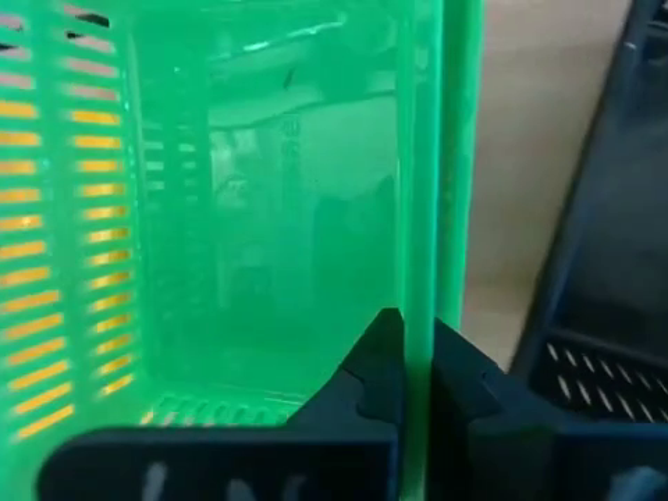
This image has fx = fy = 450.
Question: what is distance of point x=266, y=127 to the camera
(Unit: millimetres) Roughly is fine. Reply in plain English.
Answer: Estimated at 177 mm.

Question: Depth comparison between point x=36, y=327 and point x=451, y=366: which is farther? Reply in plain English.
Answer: I think point x=36, y=327.

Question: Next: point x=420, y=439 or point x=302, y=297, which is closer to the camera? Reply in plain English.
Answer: Looks like point x=420, y=439.

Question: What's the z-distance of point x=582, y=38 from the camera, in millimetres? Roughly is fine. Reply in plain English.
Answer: Around 181 mm.

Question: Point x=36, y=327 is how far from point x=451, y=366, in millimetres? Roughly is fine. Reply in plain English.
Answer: 141 mm or so.

